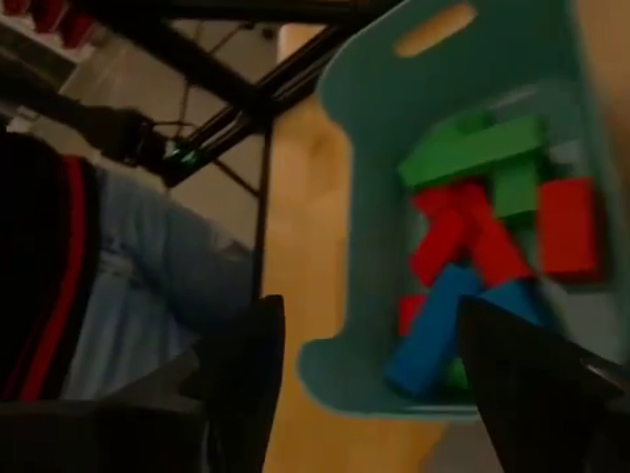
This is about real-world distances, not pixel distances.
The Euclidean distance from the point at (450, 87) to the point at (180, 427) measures 34.7 cm.
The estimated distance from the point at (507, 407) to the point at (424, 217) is 29.2 cm.
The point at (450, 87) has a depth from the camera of 34.1 cm.
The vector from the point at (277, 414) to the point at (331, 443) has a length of 7.9 cm.
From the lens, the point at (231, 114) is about 66.6 cm away.
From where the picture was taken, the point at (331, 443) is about 38.0 cm away.
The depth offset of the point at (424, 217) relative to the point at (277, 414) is -7.7 cm.
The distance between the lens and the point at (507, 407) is 7.9 cm.
